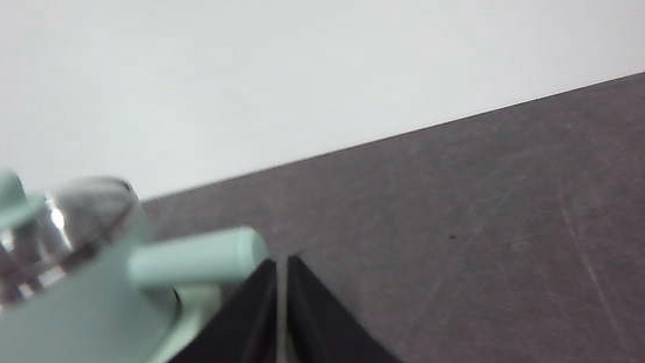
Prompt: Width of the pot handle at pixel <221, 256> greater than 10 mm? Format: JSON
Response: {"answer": true}

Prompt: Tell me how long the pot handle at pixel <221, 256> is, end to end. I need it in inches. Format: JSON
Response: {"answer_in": 3.5}

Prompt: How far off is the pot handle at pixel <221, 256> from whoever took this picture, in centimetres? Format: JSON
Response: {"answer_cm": 31.1}

